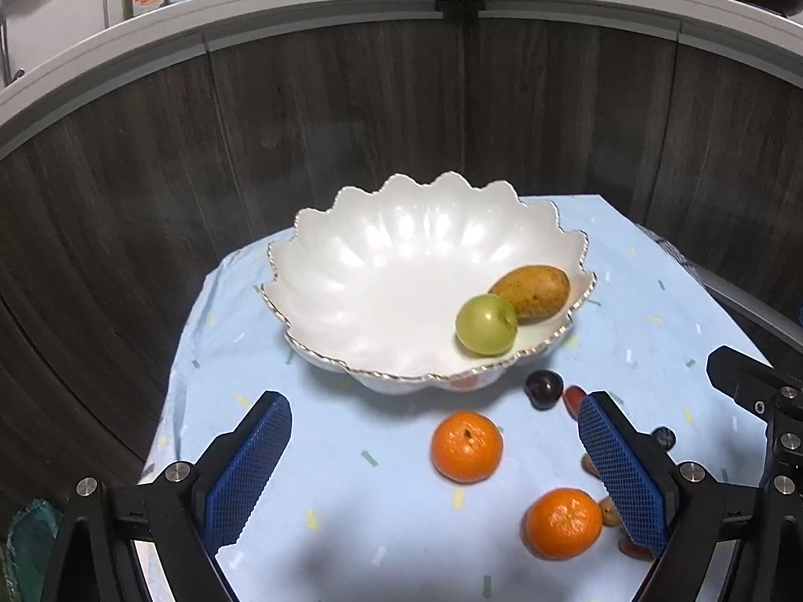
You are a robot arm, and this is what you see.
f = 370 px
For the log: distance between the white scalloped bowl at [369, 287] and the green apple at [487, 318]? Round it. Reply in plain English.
About 14 centimeters.
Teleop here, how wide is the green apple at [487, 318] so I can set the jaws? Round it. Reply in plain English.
Around 5 centimeters across.
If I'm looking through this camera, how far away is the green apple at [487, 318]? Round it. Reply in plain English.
Close to 27 centimeters.
